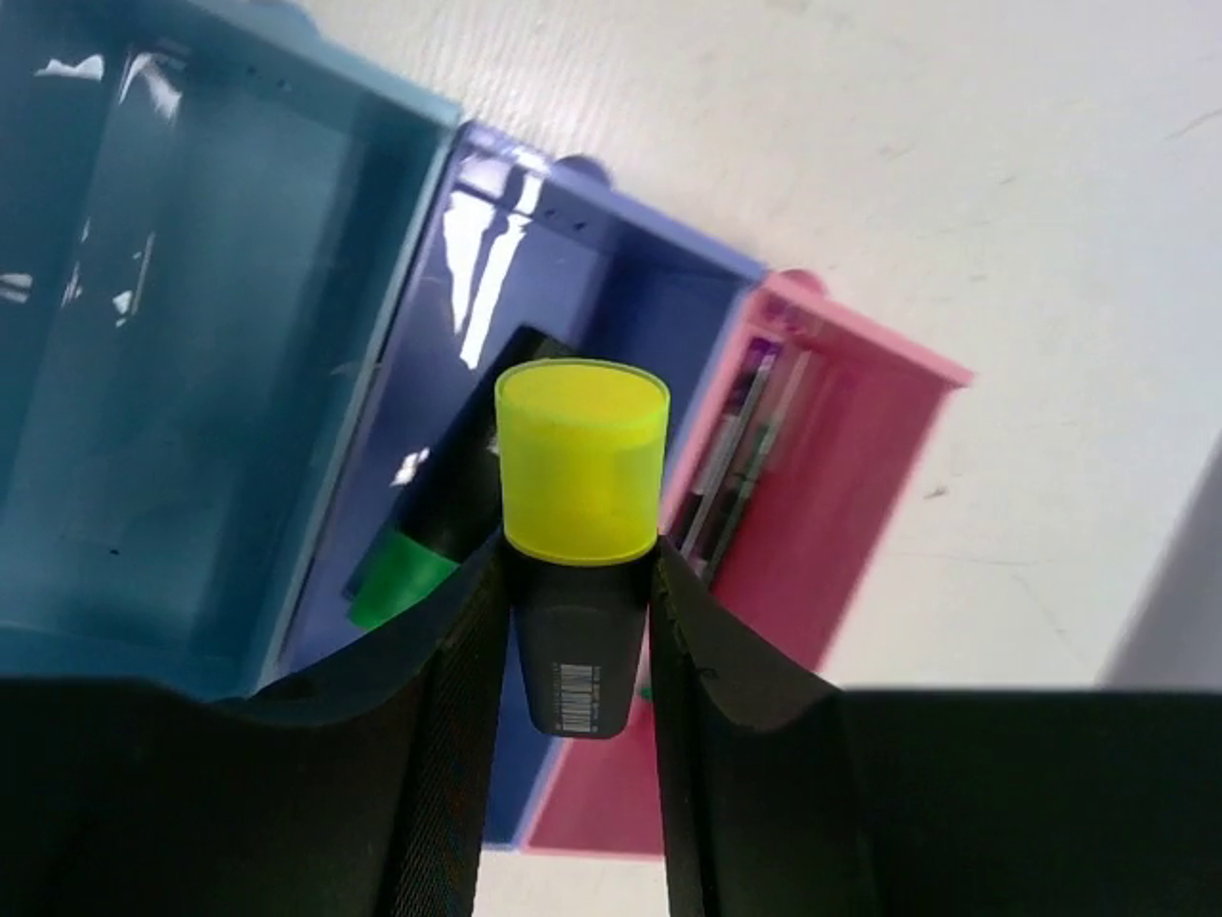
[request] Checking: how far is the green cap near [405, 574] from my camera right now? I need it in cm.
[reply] 22.5
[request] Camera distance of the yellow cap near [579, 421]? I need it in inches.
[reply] 4.3
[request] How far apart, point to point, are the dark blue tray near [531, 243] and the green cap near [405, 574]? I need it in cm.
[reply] 10.6
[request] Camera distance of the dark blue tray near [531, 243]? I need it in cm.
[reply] 22.3
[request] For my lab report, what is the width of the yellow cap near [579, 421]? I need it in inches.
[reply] 1.0
